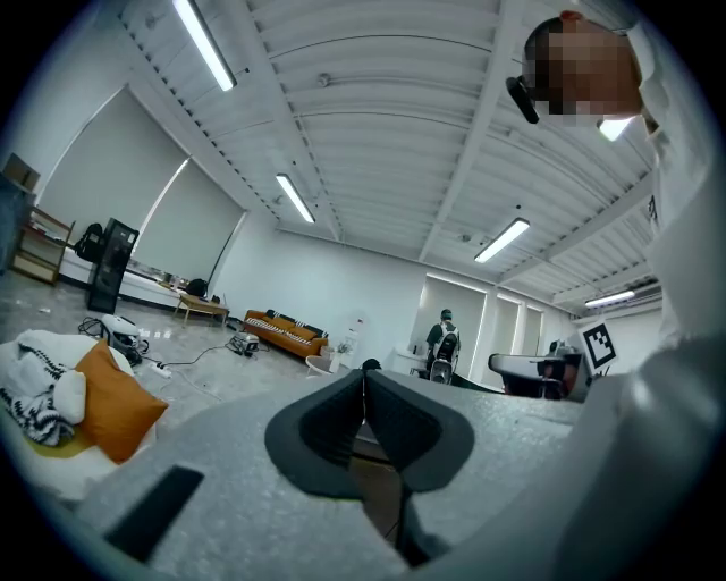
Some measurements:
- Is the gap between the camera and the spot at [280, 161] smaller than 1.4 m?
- No.
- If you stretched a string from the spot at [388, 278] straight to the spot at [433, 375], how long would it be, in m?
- Approx. 2.15 m.
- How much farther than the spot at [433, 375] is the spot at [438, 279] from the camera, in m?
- Approx. 1.22 m.
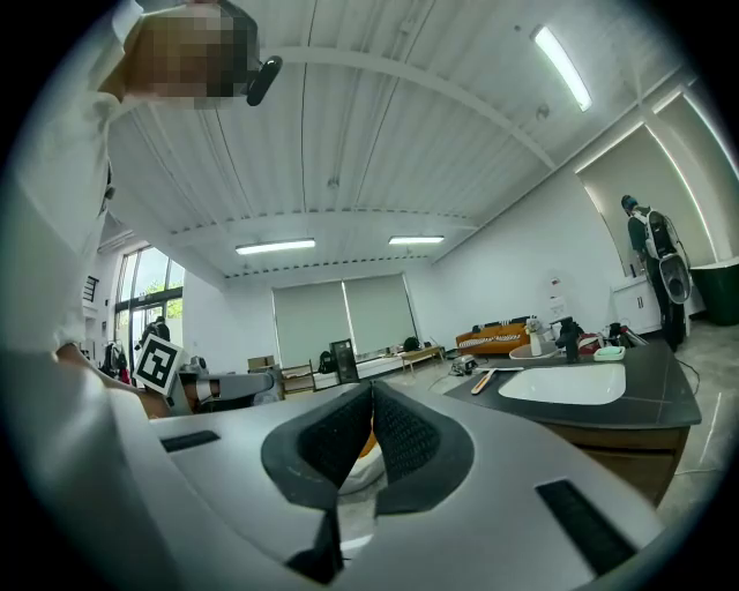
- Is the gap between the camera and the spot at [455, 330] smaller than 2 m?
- No.
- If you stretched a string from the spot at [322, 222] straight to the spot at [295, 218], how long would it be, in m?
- Approx. 0.41 m.
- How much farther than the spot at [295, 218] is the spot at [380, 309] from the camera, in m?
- Approx. 2.35 m.
